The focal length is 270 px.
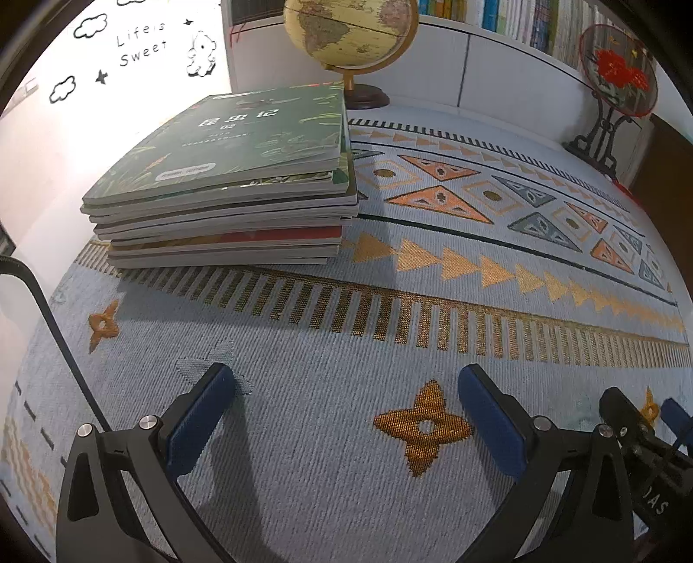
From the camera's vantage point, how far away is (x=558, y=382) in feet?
0.340

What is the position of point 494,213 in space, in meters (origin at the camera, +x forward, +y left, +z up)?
(0.185, -0.121, 0.061)

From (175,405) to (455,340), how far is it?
124 millimetres

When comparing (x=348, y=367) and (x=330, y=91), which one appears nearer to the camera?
(x=348, y=367)

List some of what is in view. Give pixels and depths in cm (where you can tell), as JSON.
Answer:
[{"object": "wooden stand", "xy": [367, 97], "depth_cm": 33.7}, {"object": "black stand", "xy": [606, 129]}, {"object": "white cabinet", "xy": [477, 74]}, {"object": "patterned tablecloth", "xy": [347, 329], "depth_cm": 12.6}]

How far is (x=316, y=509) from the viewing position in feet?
0.254

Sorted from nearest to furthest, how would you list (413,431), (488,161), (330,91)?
(413,431) < (330,91) < (488,161)

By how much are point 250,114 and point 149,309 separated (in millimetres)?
158

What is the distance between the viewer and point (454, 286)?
0.142 metres

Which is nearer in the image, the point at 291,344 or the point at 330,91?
the point at 291,344

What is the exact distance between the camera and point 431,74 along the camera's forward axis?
365 mm

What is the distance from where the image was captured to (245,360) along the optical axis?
0.115 meters

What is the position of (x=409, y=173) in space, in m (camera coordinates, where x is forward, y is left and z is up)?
(0.214, -0.057, 0.101)

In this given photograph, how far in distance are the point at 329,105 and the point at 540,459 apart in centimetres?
22.1

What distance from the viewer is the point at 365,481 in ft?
0.279

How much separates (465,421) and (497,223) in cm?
15.0

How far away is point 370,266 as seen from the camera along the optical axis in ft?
0.492

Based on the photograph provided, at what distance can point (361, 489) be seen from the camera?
0.083m
